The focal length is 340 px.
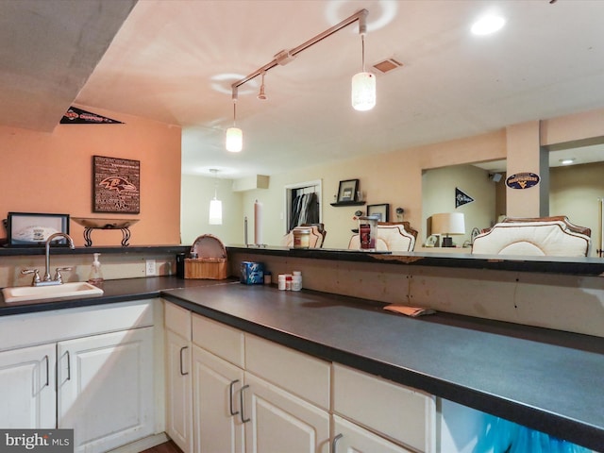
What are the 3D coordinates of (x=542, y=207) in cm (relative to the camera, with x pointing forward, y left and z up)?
(342, -240, 19)

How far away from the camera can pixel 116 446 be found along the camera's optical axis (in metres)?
1.70

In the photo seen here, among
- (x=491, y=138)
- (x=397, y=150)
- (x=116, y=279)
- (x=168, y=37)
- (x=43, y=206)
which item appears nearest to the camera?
(x=168, y=37)

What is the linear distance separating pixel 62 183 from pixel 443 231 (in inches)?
164

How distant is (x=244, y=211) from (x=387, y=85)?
5410 millimetres

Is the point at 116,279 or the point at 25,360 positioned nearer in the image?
the point at 25,360

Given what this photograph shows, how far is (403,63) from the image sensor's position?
2.22 meters

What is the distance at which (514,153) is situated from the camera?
3.53 meters

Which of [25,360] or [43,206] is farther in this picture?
[43,206]

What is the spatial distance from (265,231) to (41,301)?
562 centimetres

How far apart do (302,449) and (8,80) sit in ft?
6.36

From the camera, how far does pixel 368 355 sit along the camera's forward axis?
2.80 ft

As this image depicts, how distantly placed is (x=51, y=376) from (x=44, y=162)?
201 centimetres

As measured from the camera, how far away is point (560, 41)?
1.95m

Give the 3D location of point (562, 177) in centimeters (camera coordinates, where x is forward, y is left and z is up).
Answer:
(570, -433, 81)

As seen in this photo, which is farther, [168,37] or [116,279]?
[116,279]

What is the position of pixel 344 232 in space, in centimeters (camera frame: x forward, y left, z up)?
(550, -69, -10)

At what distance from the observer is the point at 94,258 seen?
2.10 m

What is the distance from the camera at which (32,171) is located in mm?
2752

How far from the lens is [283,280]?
184 centimetres

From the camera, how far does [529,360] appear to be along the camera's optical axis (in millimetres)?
824

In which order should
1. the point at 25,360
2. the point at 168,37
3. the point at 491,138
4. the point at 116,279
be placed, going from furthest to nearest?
the point at 491,138
the point at 116,279
the point at 168,37
the point at 25,360

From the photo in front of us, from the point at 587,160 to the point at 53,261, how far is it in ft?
21.8
